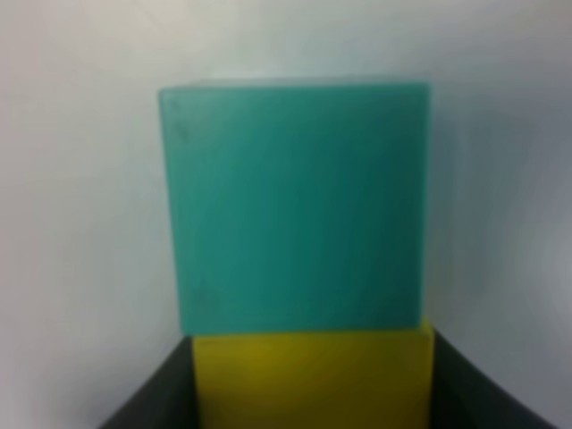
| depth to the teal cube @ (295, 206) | 8.6 cm |
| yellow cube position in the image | (314, 375) |
